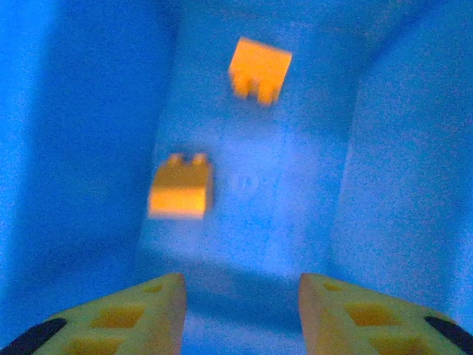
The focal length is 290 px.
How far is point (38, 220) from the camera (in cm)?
9.8
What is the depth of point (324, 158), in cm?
19.2
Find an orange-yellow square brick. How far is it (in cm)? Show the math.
Pixel: (259, 68)
Edge pixels: (230, 62), (283, 80)
Apparent span = √((283 − 230)² + (80 − 62)²) = 56 px
True span ≈ 3.2 cm
Depth = focal length × true span / apparent span = 290 × 3.2 / 56 = 16.6 cm
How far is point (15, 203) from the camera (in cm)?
8.9
